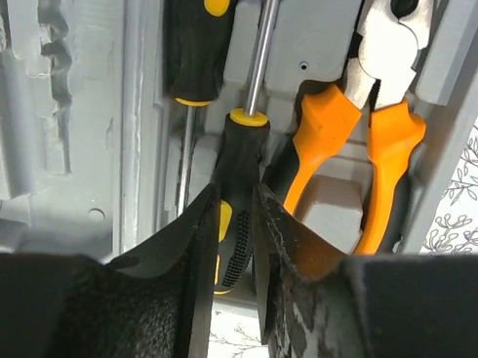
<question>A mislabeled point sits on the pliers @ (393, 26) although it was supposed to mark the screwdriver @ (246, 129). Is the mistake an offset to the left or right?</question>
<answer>right</answer>
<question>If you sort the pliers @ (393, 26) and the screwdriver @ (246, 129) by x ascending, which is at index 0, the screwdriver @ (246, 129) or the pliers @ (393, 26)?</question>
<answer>the screwdriver</answer>
